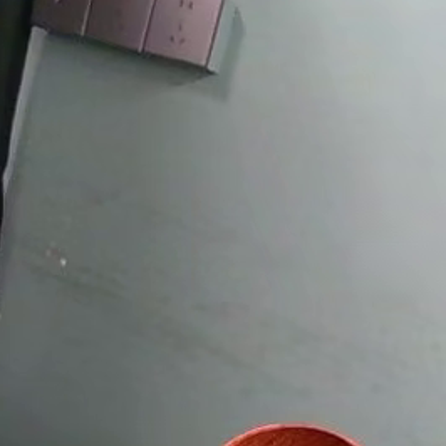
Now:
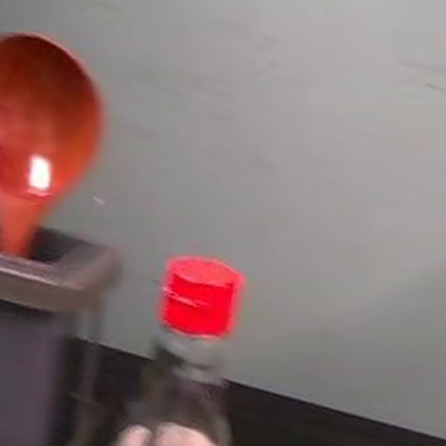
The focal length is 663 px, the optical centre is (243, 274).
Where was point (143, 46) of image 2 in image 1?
[307, 310]
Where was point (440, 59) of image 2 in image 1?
out of view
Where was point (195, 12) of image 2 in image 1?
[363, 287]
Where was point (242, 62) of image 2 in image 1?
[406, 342]
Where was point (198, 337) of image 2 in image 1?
out of view
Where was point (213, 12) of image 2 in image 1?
[382, 290]
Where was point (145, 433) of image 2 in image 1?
out of view
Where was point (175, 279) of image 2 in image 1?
out of view
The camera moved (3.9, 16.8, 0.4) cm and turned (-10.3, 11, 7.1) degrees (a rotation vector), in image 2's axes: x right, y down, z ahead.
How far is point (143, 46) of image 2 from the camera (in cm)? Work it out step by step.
Match in image 1: (307, 310)
Lens distortion: small
Without the rotation = (307, 310) rotated by (10.3, -11, -7.1) degrees = (176, 190)
Parallax in y = 190 - 46 = 144 px
Pixels from centre = 190 - 274 = -84 px
Depth = (focal length · move down - pixels from centre · move ahead) / parallax = (663 · 16.8 - (-84) · 0.4) / 144 = (11138.4 - (-33.6)) / 144 = 11172 / 144 = 77.6 cm
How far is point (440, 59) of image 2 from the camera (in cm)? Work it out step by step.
Match in image 1: out of view, so can't triangulate
Estimated depth ≈ 71.9 cm
